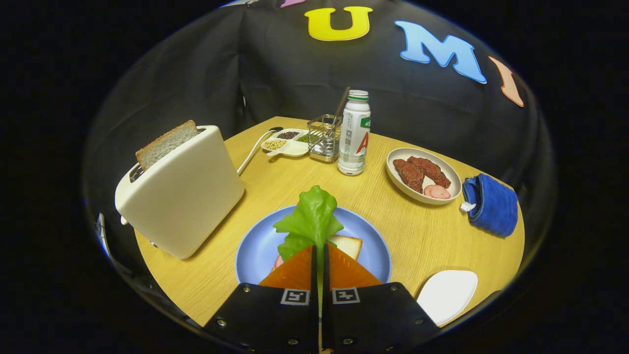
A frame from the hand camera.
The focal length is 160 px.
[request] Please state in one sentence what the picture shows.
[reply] The picture shows a robotic or hand-held gripper with a lettuce leaf above a blue plate on a wooden table set with a toaster and various food items.
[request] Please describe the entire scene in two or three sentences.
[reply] A wide-angle view shows a light wooden table set against a black cloth backdrop decorated with large colourful letters. On the table are a cream toaster with a slice of bread in it, a small dish of seasonings, a metal grater or basket, a white bottle, a bowl of brown meat-like food, and a blue fabric item. In the foreground, a black and orange gripper is positioned with a green lettuce leaf over a blue plate that holds a piece of bread.
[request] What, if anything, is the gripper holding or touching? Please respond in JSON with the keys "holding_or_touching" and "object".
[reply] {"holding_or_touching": true, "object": "green lettuce leaf"}
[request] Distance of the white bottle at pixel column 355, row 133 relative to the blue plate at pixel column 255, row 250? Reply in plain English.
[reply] The distance of the blue plate at pixel column 255, row 250 from the white bottle at pixel column 355, row 133 is about 28.3 cm.
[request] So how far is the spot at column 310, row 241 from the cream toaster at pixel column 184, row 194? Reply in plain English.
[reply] The actual distance between the spot at column 310, row 241 and the cream toaster at pixel column 184, row 194 is close to 18.3 cm.
